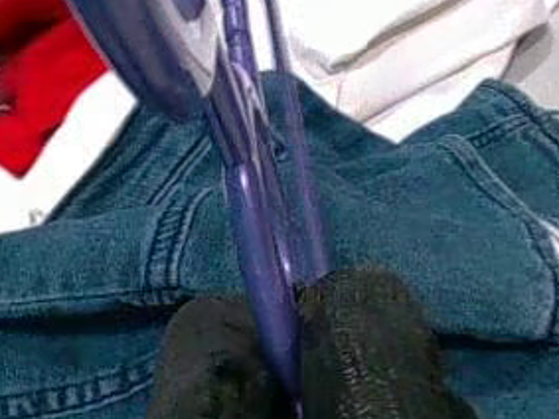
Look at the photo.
The camera is separated from the surface at <457, 18> by 17.1 inches.
The camera is separated from the surface at <160, 170> by 12.1 inches.
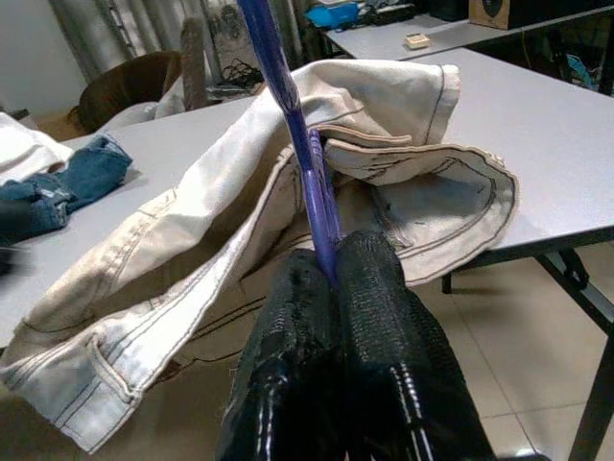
The camera is separated from the surface at <569, 30> by 35.8 inches.
The camera is separated from the surface at <371, 248> by 3.2 inches.
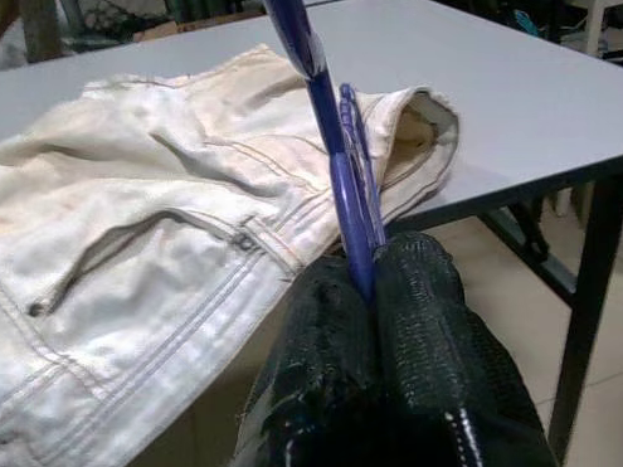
The camera is separated from the surface at <105, 86> by 21.9 inches.
The camera is separated from the surface at <258, 233> by 11.5 inches.
